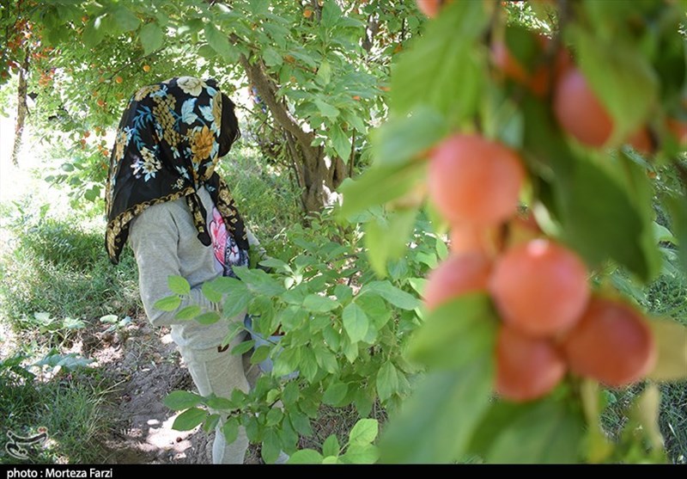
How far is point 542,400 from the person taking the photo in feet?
0.96

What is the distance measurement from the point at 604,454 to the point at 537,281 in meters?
0.17

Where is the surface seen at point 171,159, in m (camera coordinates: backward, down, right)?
(-1.91, -0.26, -0.57)

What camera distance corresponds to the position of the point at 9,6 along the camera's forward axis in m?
2.08

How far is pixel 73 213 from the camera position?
450 centimetres

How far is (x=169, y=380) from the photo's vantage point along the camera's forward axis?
10.5 ft

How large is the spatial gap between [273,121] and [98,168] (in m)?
1.32

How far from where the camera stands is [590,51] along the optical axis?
25 centimetres

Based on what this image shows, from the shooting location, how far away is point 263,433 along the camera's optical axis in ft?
4.61

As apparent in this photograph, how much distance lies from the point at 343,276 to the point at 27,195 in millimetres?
3963

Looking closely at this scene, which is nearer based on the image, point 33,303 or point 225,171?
point 33,303

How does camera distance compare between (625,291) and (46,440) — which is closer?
(625,291)

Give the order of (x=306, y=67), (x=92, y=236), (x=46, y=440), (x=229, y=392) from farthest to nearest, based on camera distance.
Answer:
(x=92, y=236) → (x=46, y=440) → (x=229, y=392) → (x=306, y=67)

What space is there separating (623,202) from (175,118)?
5.99ft

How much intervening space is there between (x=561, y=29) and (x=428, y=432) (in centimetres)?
22

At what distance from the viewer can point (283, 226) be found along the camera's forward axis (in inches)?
168

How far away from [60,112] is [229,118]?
203 centimetres

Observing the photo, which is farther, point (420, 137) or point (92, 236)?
point (92, 236)

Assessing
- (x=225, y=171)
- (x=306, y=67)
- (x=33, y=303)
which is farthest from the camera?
(x=225, y=171)

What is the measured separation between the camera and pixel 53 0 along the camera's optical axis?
1395 mm

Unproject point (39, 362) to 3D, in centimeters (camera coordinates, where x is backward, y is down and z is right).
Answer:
(-294, 62, -154)

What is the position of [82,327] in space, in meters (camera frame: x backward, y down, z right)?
(-3.40, 0.52, -1.53)

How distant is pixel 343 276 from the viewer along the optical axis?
1.68 metres
